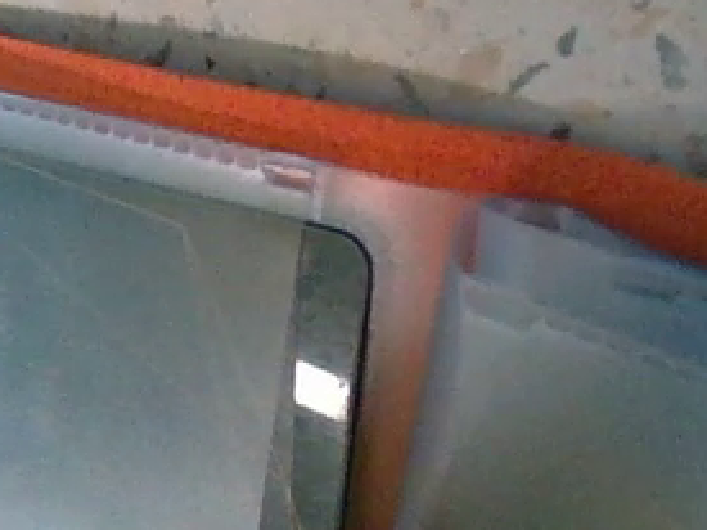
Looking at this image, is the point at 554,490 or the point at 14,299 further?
the point at 14,299

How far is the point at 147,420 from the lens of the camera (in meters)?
0.10

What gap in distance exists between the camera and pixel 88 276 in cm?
9.6

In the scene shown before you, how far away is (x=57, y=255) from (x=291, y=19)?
0.03m

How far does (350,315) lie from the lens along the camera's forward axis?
84 mm

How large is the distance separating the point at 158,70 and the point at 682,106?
0.04 meters

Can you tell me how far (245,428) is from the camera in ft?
0.30

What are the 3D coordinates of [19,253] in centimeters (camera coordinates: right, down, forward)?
(-3.3, -0.1, 9.9)

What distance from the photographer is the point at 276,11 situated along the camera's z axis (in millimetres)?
86

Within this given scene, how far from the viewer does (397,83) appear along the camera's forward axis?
83 mm

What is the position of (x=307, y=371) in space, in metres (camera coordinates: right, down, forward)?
(-0.004, 0.009, 0.087)

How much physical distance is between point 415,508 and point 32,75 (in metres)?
0.05

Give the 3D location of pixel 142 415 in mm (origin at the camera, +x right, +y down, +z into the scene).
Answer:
(-20, 15, 97)

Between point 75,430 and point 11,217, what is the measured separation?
2.2 cm

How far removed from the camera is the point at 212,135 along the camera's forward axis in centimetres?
8.7

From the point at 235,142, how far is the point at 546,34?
27 mm

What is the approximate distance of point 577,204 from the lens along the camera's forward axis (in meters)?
0.07

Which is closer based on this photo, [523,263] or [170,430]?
[523,263]

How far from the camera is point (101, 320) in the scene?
0.10 metres
